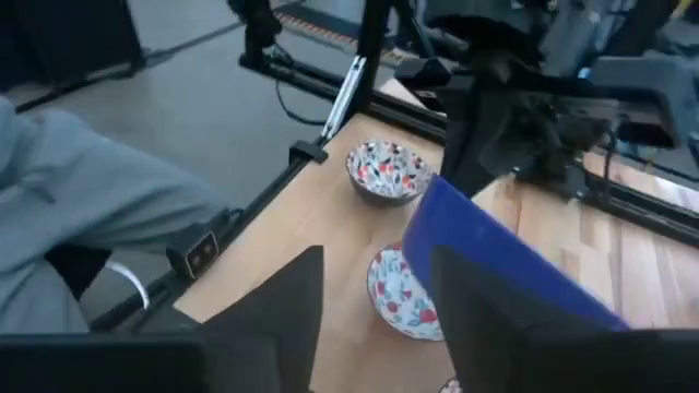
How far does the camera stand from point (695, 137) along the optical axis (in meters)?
0.164

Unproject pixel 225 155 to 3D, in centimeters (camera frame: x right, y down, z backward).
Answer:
(-59.9, -21.2, -171.8)

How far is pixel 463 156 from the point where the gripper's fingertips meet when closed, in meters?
0.140

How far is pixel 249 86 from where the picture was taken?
7.205 ft

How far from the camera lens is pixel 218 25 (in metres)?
2.755

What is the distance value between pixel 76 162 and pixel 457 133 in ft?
2.029

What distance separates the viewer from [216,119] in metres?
1.912

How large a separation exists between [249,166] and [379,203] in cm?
131.3

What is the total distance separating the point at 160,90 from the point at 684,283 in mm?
2325

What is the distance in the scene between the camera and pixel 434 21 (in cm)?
20.1

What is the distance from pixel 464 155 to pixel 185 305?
325 mm

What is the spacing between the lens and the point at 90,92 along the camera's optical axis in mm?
1926

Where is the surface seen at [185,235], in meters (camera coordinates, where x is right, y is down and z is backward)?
(-0.173, 0.039, -0.373)

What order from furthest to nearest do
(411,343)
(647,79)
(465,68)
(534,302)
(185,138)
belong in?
(185,138) → (411,343) → (465,68) → (647,79) → (534,302)

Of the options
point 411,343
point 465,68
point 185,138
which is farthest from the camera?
point 185,138

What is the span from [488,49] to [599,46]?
67 mm

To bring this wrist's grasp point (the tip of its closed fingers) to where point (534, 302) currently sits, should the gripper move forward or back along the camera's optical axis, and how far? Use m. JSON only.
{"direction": "back", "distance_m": 0.040}

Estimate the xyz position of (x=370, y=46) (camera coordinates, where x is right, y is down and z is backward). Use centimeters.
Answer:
(3.9, -26.1, -59.9)

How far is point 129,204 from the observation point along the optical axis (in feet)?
1.874

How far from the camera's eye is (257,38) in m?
0.700

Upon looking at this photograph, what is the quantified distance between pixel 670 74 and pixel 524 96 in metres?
0.062

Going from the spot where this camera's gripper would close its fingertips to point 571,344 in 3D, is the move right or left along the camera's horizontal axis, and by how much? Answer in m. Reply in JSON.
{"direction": "right", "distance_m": 0.022}

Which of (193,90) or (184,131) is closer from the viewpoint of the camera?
(184,131)

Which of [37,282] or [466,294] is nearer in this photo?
[466,294]

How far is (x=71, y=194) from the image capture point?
1.828 feet

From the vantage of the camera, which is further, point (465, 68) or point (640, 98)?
point (465, 68)

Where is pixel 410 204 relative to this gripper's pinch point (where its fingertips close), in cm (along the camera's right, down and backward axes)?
(8.4, -1.0, -42.7)
